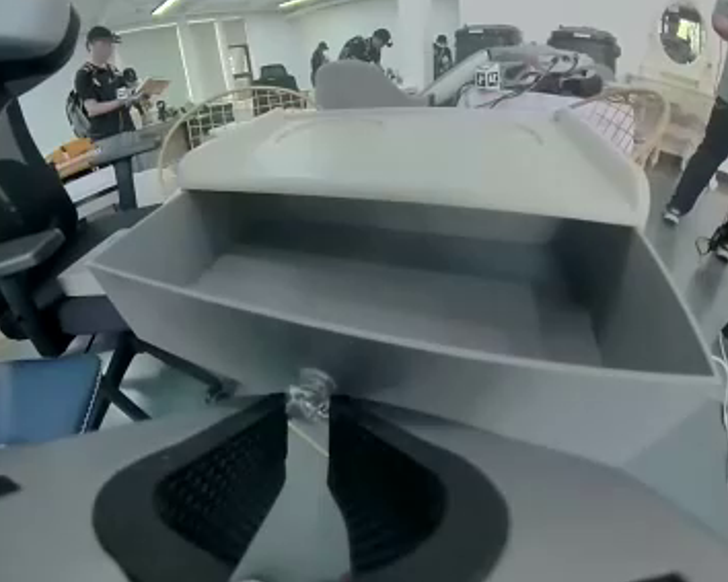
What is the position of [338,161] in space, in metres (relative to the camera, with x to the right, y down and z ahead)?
(-0.012, -0.067, 0.151)

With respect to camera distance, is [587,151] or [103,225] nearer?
[587,151]

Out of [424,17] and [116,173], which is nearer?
[116,173]

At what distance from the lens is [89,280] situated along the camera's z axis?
0.459 meters

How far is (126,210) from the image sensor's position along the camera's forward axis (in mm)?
772

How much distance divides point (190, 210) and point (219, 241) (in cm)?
3.4

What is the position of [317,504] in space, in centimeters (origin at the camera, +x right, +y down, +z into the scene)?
(-8.8, 47.8, 63.2)

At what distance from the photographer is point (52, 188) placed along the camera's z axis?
606 mm

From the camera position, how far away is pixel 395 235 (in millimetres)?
210

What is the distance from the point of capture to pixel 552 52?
0.921 meters

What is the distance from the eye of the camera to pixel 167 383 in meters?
0.854

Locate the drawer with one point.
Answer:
(369, 293)

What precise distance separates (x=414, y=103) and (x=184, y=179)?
42.75 inches

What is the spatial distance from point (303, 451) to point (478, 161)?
2.473 feet

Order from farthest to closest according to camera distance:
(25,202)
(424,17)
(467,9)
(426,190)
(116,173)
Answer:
(467,9)
(424,17)
(116,173)
(25,202)
(426,190)

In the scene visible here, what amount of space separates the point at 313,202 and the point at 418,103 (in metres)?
1.038

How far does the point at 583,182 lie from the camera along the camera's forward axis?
0.442 ft

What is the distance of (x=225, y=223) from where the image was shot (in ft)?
0.636
